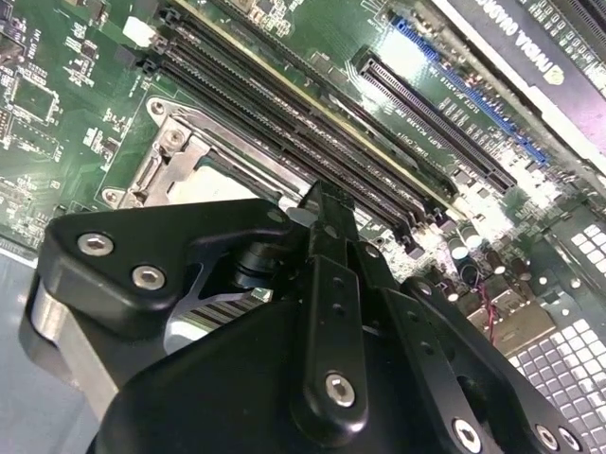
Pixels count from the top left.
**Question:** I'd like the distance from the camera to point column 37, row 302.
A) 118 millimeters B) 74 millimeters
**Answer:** B

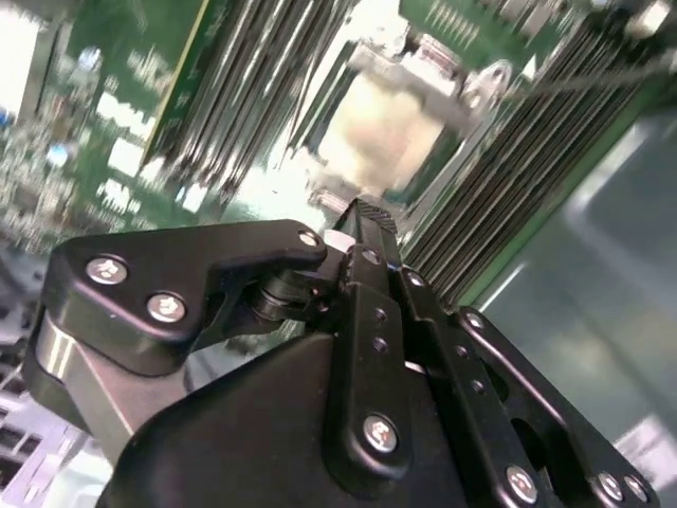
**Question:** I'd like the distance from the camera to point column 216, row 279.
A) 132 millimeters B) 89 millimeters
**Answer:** B

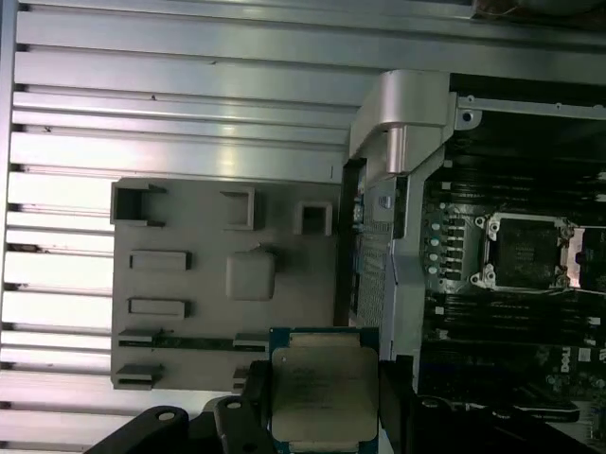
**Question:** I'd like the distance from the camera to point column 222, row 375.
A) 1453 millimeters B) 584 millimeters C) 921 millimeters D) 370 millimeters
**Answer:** D

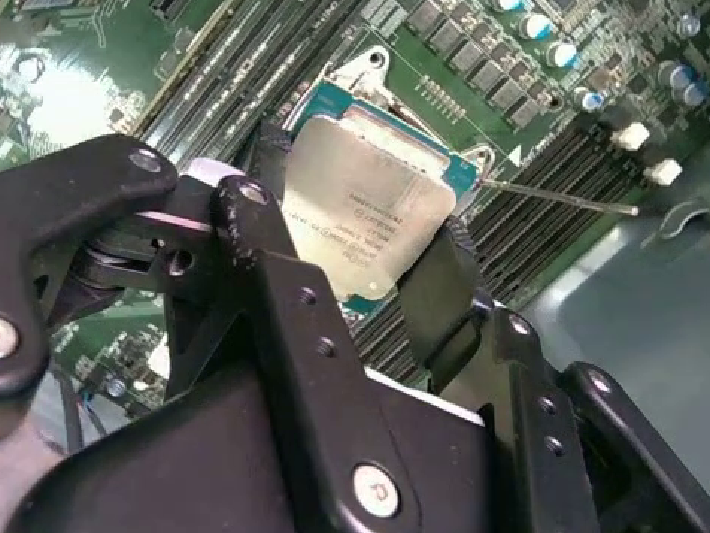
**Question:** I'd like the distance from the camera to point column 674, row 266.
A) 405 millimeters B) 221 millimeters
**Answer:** B

